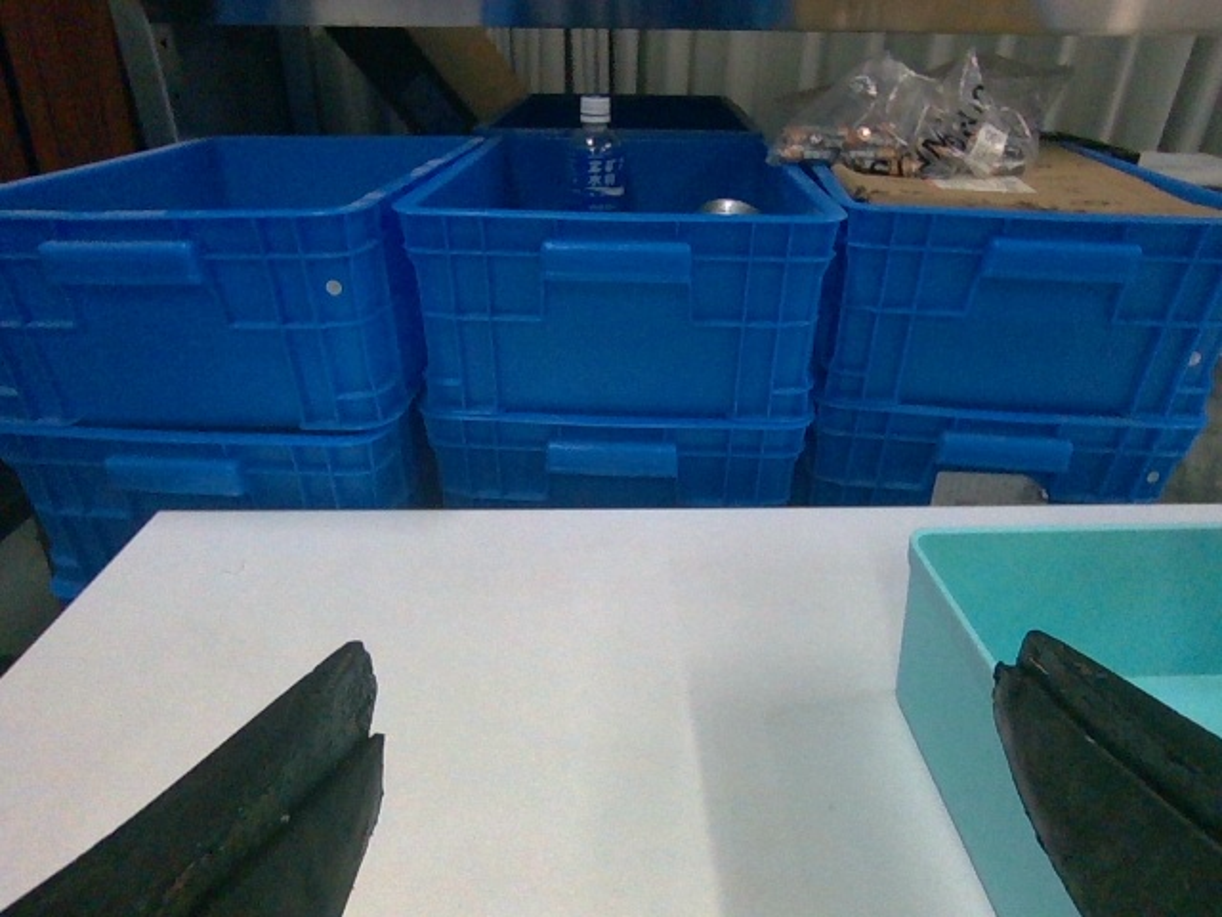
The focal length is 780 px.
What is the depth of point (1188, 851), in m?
0.07
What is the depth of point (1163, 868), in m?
0.08
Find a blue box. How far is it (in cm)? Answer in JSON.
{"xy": [655, 310], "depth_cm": 56.0}
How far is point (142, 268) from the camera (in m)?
0.50
